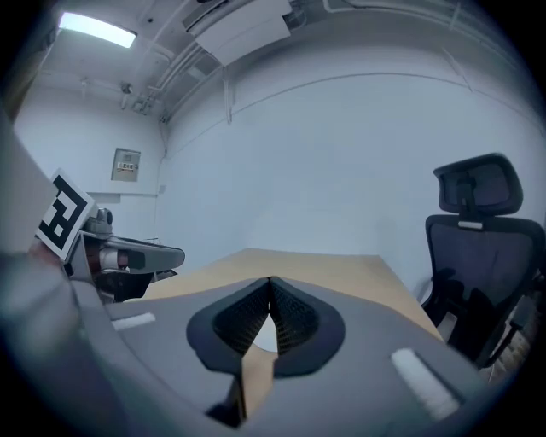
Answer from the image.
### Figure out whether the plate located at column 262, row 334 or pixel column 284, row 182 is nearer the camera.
the plate located at column 262, row 334

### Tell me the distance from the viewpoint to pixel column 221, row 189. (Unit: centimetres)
119.9 centimeters from the camera.

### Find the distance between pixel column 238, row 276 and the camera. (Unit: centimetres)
I'd estimate 57.7 centimeters.

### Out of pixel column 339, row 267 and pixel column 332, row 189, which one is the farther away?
Pixel column 332, row 189 lies farther out.

